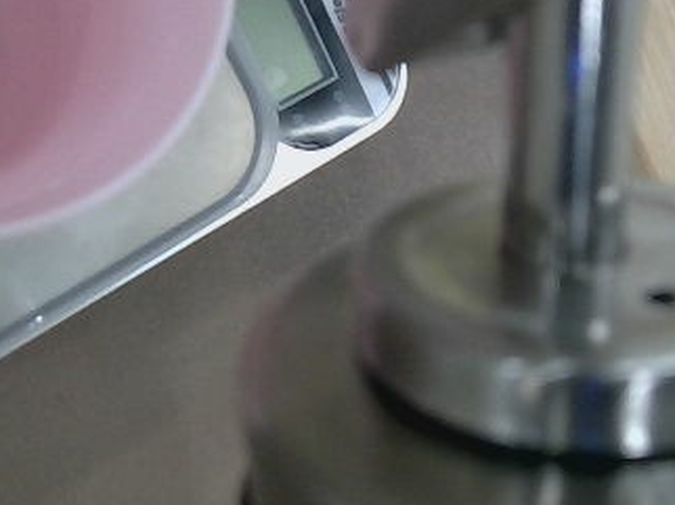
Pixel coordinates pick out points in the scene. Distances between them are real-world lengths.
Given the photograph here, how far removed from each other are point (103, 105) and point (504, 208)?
6.3 centimetres

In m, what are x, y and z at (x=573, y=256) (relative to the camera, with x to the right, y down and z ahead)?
(0.036, 0.001, 0.146)

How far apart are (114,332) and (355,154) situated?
0.087 meters

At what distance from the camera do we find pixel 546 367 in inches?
5.18

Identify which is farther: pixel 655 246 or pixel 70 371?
pixel 70 371

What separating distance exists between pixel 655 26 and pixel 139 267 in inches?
8.08

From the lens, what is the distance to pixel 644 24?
0.326 meters

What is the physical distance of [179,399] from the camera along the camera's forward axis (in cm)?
26.2

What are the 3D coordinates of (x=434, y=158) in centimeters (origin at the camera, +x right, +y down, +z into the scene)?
(3.1, -3.0, 30.4)

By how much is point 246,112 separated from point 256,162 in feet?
0.039

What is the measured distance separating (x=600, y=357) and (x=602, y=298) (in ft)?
0.046

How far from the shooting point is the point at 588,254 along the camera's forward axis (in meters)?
0.146

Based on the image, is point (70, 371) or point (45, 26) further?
point (70, 371)

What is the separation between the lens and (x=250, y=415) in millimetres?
163

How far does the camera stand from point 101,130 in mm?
145

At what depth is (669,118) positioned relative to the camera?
1.093ft

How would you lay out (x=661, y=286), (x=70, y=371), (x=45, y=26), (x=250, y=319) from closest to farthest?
(x=661, y=286) → (x=45, y=26) → (x=70, y=371) → (x=250, y=319)

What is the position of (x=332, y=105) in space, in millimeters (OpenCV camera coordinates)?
(-1, -39, 261)

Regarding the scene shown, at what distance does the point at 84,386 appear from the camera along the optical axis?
0.249 meters

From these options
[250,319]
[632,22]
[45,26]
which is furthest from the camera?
[250,319]

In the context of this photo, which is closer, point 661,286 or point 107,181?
point 107,181

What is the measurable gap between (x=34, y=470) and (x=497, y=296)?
0.147 meters

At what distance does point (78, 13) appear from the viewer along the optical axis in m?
0.166
